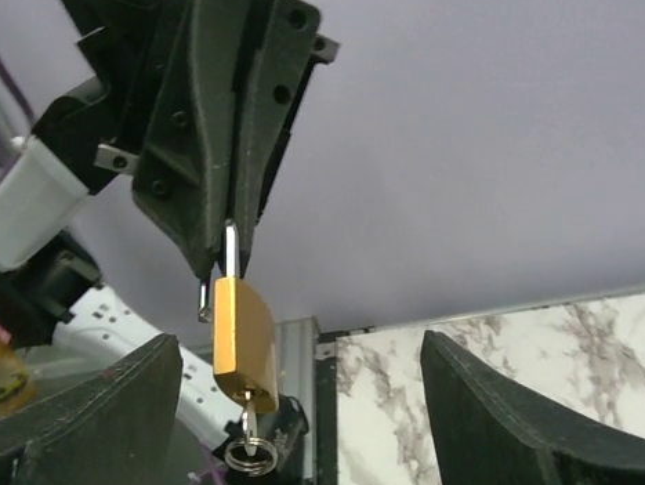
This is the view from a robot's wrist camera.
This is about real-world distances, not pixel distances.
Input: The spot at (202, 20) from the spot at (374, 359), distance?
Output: About 61.8 cm.
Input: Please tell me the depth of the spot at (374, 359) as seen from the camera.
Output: About 76.0 cm.
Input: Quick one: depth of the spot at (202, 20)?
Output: About 20.8 cm.
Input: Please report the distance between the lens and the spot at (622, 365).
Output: About 66.5 cm.
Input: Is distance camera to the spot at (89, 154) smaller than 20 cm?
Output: Nope.
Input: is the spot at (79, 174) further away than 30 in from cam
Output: Nope.
